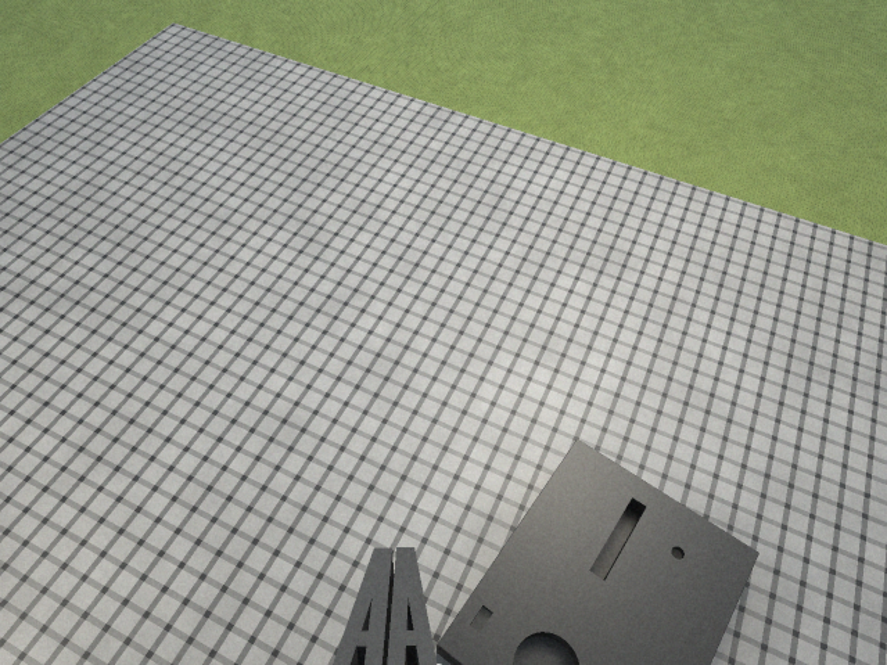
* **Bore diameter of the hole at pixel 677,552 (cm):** 1.0
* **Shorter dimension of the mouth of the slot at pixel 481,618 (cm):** 0.9
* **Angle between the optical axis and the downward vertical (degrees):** 36
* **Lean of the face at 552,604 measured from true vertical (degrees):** 90
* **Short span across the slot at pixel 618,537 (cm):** 1.3
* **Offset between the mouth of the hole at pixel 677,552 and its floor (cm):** 0.6
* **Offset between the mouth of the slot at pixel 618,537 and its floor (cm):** 2.0
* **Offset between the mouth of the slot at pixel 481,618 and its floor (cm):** 0.5
